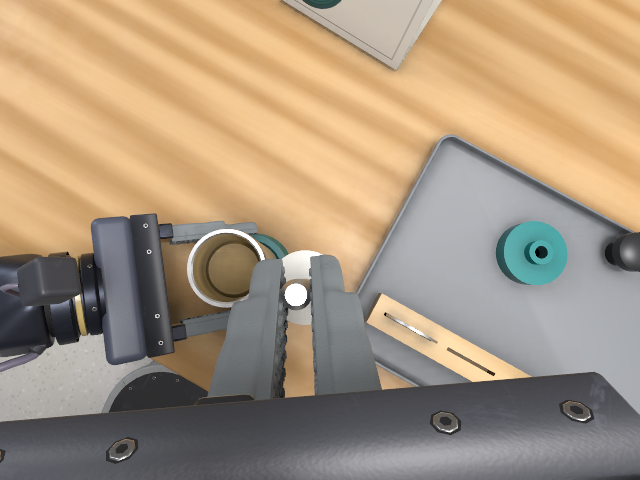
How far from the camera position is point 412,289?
415mm

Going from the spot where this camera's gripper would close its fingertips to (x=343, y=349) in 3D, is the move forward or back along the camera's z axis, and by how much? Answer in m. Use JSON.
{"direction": "back", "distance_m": 0.058}

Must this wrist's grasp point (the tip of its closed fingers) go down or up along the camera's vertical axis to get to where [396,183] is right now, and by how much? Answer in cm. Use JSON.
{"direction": "up", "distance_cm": 7.2}

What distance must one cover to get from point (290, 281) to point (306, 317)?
0.114m

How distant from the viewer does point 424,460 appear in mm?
61

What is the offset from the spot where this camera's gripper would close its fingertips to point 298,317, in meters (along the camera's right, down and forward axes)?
(-0.004, 0.029, 0.084)

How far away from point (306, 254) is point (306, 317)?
36mm

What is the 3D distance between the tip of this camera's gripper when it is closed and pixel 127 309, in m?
0.214

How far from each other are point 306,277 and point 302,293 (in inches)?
4.45

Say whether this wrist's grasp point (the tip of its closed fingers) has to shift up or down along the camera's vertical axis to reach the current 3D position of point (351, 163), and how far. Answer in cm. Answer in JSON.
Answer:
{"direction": "up", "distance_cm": 9.2}

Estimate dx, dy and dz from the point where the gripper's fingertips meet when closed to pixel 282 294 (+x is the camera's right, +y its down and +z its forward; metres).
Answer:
(-0.004, 0.002, -0.026)

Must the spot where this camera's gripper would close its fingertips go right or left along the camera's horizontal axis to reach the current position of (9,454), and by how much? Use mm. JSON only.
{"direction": "left", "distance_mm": 40}

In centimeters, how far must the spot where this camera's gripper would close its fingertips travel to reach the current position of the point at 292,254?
8.7

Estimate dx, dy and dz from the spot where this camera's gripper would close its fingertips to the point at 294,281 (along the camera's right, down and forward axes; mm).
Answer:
(0, -2, -26)

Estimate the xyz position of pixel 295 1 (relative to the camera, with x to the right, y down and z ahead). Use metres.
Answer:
(-0.025, -0.239, 0.431)

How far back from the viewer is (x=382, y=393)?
0.074 meters

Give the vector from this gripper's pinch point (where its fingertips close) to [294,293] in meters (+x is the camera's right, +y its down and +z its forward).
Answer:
(0.000, 0.002, -0.027)

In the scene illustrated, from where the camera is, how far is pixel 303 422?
0.227ft

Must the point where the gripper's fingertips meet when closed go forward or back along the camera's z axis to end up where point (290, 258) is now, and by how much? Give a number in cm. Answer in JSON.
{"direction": "forward", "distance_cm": 8.7}

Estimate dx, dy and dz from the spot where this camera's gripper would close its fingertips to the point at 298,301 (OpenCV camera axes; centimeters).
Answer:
(0.1, 0.4, -2.8)
